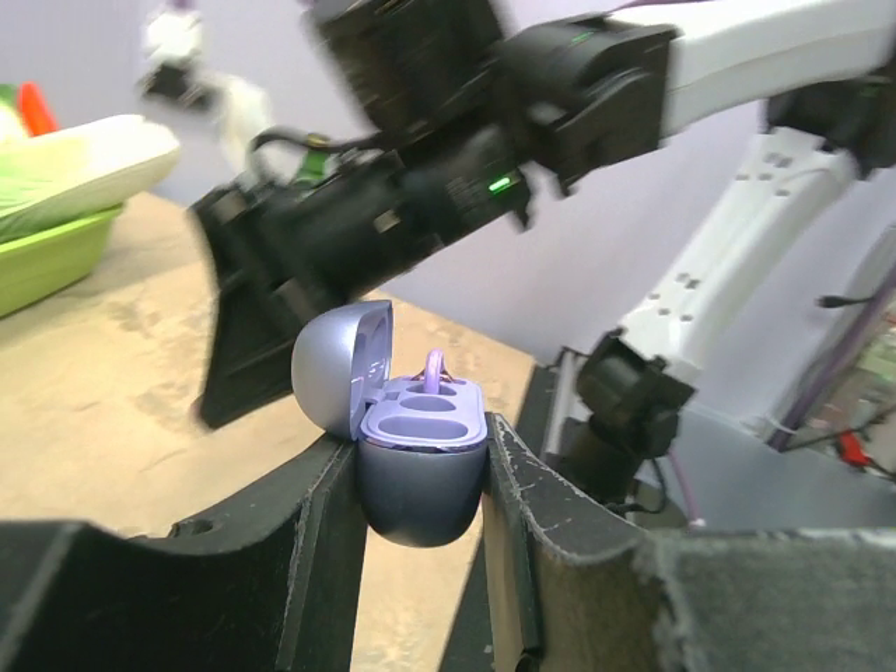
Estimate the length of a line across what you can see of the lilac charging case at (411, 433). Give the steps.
True span ≈ 5.3 cm
Edges: (337, 308), (467, 528)
Span in pixels = √((467 − 337)² + (528 − 308)²) = 256 px
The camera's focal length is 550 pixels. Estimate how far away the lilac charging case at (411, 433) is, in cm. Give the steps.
Distance from the camera = focal length × true span ÷ span in pixels = 550 × 5.3 ÷ 256 = 11.4 cm
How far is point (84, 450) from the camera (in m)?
0.375
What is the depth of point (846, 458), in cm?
74.5
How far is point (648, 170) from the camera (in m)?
0.670
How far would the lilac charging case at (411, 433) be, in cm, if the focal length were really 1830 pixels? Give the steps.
Distance from the camera = focal length × true span ÷ span in pixels = 1830 × 5.3 ÷ 256 = 37.9 cm
